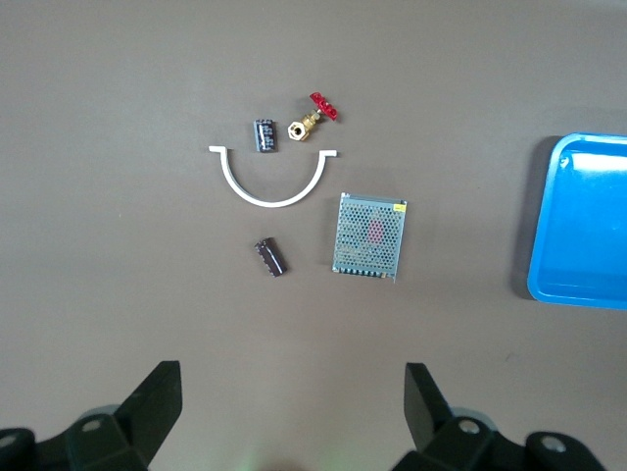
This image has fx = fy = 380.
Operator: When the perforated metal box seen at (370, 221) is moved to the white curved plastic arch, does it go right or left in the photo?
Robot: Left
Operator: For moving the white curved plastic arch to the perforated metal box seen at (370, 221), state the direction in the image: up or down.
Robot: Down
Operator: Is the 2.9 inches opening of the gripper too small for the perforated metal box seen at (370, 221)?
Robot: Yes
